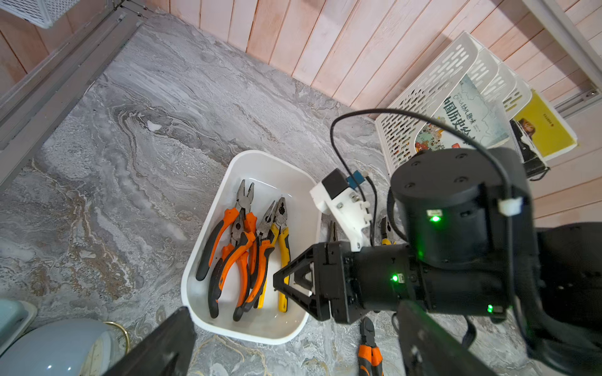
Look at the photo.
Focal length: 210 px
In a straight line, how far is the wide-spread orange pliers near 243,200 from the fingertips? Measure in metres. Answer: 0.272
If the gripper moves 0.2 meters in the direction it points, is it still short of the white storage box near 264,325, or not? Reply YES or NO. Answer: NO
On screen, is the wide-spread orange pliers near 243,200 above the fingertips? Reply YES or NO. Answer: YES
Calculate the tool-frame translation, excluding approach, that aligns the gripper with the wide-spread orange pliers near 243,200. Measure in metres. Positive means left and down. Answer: (0.087, 0.081)
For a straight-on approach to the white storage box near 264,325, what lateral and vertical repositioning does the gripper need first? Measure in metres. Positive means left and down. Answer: (0.044, 0.203)
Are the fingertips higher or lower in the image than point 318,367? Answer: higher
